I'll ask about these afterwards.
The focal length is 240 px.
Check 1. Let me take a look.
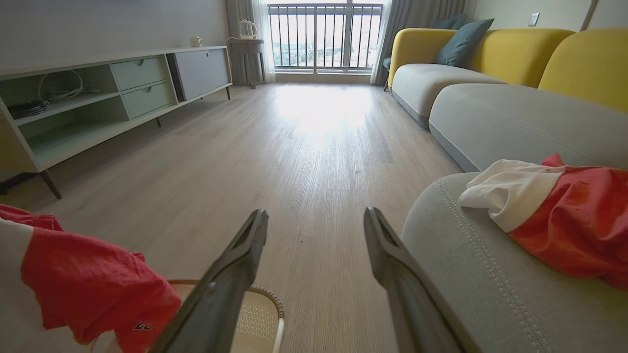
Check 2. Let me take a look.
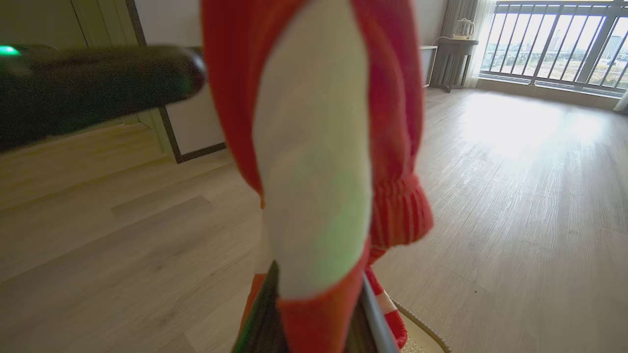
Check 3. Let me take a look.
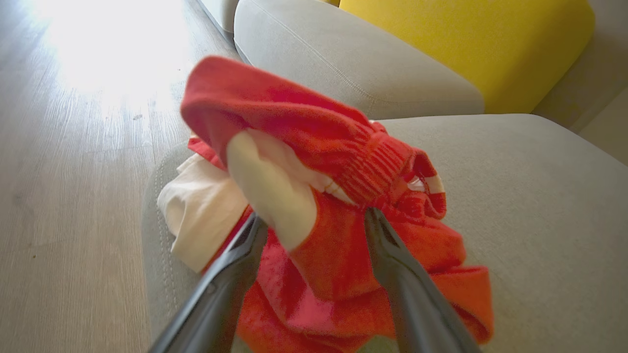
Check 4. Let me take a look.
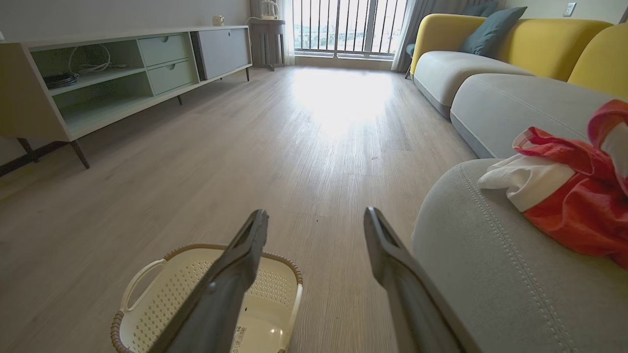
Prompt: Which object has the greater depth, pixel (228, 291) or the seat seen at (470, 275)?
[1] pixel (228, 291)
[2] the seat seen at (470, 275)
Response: [2]

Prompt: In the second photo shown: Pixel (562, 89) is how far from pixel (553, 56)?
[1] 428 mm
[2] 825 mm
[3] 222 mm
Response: [1]

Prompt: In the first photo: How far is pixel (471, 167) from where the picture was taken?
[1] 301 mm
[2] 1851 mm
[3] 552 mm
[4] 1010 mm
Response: [4]

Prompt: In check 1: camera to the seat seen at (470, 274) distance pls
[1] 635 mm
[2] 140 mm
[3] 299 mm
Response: [3]

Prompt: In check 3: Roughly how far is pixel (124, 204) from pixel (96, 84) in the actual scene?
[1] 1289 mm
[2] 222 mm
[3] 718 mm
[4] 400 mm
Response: [3]

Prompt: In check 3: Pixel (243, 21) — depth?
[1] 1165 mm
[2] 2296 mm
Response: [1]

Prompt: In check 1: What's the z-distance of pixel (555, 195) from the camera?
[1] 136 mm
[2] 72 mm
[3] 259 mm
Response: [3]

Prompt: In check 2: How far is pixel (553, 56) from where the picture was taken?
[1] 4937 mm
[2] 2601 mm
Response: [2]

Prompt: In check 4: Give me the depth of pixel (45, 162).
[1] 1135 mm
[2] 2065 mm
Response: [1]

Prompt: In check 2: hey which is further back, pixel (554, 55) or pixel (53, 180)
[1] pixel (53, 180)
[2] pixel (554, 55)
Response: [2]

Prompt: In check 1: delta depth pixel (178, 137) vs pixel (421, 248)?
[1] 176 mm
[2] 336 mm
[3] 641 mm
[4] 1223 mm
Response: [4]

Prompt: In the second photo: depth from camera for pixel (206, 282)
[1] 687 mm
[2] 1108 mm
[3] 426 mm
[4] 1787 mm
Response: [1]

